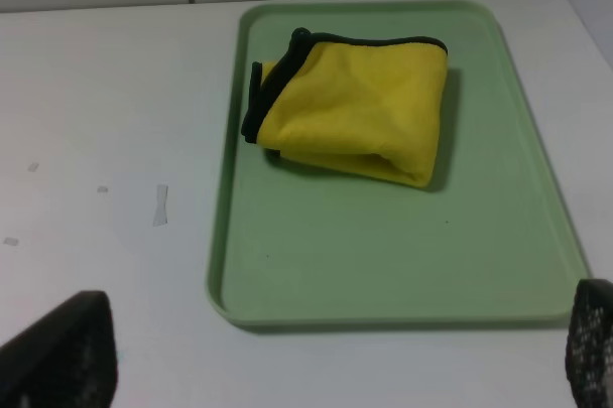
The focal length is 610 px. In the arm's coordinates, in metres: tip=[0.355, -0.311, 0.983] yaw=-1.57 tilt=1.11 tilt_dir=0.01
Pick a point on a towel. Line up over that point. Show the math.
Towel: pixel (358, 117)
Going straight down, the gripper lands: below the image
Offset right in the image ≈ 0.020 m
Offset up in the image ≈ 0.304 m
Image right, in the arm's axes = (cos(yaw), sin(yaw)) = (cos(-1.57), sin(-1.57)) = (0.001, -1.000)
Image up, in the arm's axes = (-sin(yaw), cos(yaw)) = (1.000, 0.001)
Move = offset right × image right + offset up × image up = 0.020 × (0.001, -1.000) + 0.304 × (1.000, 0.001) = (0.304, -0.020) m
Goal = tip + move = (0.355, -0.311) + (0.304, -0.020) = (0.659, -0.331) m
Length of the move = √(0.304² + (-0.020)²) = 0.305 m
Lined up before moving (within 0.02 m)? 0.305 ≥ 0.02, so no
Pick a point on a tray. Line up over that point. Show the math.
Tray: pixel (393, 263)
Going straight down, the gripper lands: below the image
Offset right in the image ≈ 0.040 m
Offset up in the image ≈ 0.185 m
Image right, in the arm's axes = (cos(yaw), sin(yaw)) = (cos(-1.57), sin(-1.57)) = (0.001, -1.000)
Image up, in the arm's axes = (-sin(yaw), cos(yaw)) = (1.000, 0.001)
Move = offset right × image right + offset up × image up = 0.040 × (0.001, -1.000) + 0.185 × (1.000, 0.001) = (0.185, -0.040) m
Goal = tip + move = (0.355, -0.311) + (0.185, -0.040) = (0.540, -0.351) m
Length of the move = √(0.185² + (-0.040)²) = 0.189 m
Lined up before moving (within 0.02 m)? 0.189 ≥ 0.02, so no
